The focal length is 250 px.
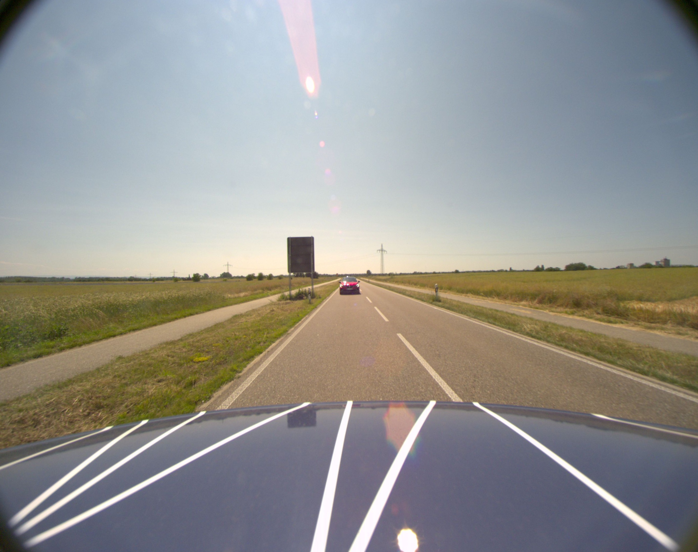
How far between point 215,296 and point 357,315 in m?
14.9

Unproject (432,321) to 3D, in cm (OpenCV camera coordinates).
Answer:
(300, 155, 898)

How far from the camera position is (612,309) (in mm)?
10585

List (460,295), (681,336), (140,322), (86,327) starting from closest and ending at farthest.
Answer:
1. (681,336)
2. (86,327)
3. (140,322)
4. (460,295)

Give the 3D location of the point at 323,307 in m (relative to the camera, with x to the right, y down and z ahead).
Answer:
(-1.51, 1.61, 13.93)

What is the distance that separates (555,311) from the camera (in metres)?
13.1

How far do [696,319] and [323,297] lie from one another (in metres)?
18.1

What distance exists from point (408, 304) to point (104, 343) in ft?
43.9

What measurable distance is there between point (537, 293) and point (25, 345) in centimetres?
2334

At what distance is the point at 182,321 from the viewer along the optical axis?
474 inches

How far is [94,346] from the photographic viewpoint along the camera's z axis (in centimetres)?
787

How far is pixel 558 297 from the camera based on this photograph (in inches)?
558

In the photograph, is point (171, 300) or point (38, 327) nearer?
point (38, 327)

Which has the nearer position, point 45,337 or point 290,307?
point 45,337

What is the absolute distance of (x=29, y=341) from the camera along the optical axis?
24.3ft

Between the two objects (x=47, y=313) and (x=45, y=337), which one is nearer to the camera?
(x=45, y=337)

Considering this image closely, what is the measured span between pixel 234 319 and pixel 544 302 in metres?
17.4

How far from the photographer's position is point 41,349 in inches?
276

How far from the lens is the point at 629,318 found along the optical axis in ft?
33.0

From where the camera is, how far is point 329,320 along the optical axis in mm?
9621

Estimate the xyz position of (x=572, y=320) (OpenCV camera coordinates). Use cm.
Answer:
(978, 183, 1078)

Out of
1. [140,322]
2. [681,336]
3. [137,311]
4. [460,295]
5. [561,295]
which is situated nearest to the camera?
[681,336]

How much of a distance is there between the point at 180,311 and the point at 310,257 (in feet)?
32.2
